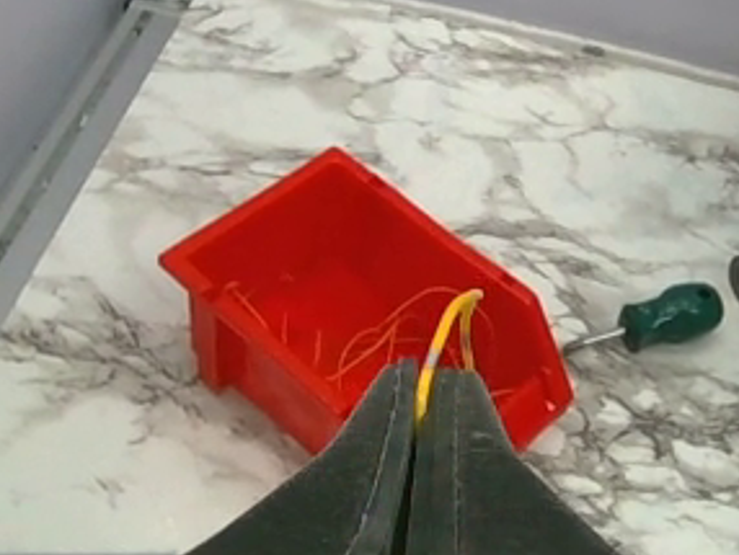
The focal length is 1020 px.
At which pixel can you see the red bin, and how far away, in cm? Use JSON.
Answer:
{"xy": [342, 295], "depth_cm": 57.6}

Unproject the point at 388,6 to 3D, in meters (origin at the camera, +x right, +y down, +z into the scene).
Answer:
(0.016, -0.205, 0.764)

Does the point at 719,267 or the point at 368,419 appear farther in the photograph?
the point at 719,267

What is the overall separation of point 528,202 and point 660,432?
0.178m

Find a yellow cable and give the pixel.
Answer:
(453, 311)

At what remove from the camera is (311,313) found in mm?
567

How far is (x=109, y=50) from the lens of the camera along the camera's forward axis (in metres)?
0.729

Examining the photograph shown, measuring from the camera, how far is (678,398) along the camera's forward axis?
562 mm

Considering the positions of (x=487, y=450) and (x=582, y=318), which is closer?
(x=487, y=450)

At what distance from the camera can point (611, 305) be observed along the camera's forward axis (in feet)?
1.970

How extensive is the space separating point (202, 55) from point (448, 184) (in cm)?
19.5

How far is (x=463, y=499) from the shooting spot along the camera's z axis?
9.3cm

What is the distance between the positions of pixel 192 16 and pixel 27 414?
33.2 centimetres

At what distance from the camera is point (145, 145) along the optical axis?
25.36 inches

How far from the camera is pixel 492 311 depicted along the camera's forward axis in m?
0.515

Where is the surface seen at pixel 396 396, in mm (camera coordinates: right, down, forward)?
(4, 15, 128)

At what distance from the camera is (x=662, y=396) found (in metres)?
0.562

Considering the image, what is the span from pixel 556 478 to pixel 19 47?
0.413 metres
